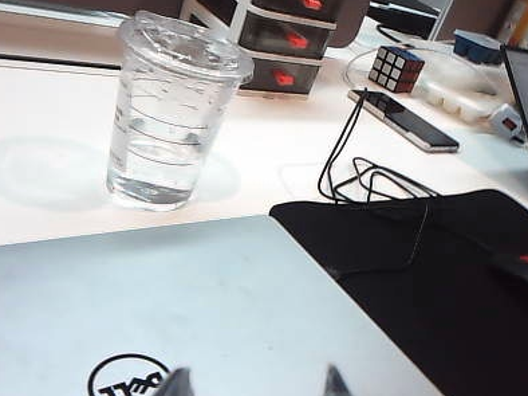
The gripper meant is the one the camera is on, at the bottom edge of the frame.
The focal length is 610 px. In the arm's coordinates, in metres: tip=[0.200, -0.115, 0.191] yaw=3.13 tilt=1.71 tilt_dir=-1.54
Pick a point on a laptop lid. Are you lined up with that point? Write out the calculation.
Laptop lid: pixel (12, 334)
Going straight down, the gripper lands: below the picture
Error right in the picture ≈ -0.093 m
Error up in the picture ≈ 0.157 m
Picture right, in the arm's axes = (cos(yaw), sin(yaw)) = (cos(3.13), sin(3.13)) = (-1.000, 0.012)
Picture up, in the arm's axes = (-sin(yaw), cos(yaw)) = (-0.012, -1.000)
Move = error right × picture right + error up × picture up = -0.093 × (-1.000, 0.012) + 0.157 × (-0.012, -1.000) = (0.091, -0.158) m
Target = tip + move = (0.200, -0.115) + (0.091, -0.158) = (0.291, -0.273) m
Distance to move = √(0.091² + (-0.158)²) = 0.182 m
Lined up (within 0.02 m)? 0.182 ≥ 0.02, so no
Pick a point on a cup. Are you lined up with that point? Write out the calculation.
Cup: pixel (173, 112)
Going straight down, the gripper lands: below the picture
Error right in the picture ≈ -0.070 m
Error up in the picture ≈ 0.313 m
Picture right, in the arm's axes = (cos(yaw), sin(yaw)) = (cos(3.13), sin(3.13)) = (-1.000, 0.012)
Picture up, in the arm's axes = (-sin(yaw), cos(yaw)) = (-0.012, -1.000)
Move = error right × picture right + error up × picture up = -0.070 × (-1.000, 0.012) + 0.313 × (-0.012, -1.000) = (0.066, -0.314) m
Target = tip + move = (0.200, -0.115) + (0.066, -0.314) = (0.266, -0.429) m
Distance to move = √(0.066² + (-0.314)²) = 0.321 m
Lined up (within 0.02 m)? 0.321 ≥ 0.02, so no
